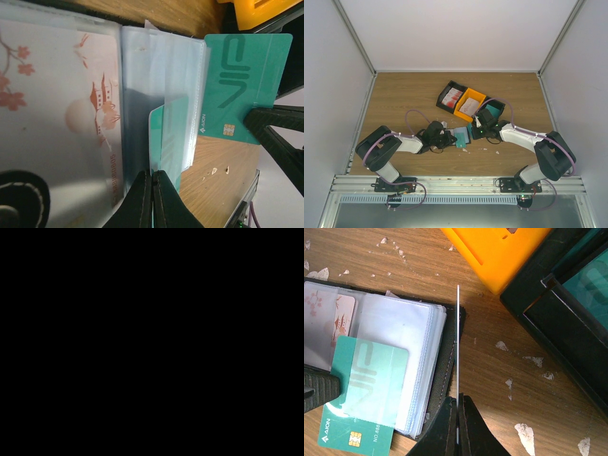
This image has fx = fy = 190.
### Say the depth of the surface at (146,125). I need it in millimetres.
Approx. 93 mm

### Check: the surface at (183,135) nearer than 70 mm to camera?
No

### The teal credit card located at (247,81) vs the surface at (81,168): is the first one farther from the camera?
Yes

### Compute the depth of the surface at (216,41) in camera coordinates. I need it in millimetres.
Approx. 132 mm

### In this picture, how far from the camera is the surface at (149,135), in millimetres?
Approx. 89 mm

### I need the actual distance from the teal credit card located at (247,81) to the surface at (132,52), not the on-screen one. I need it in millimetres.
Approx. 96 mm

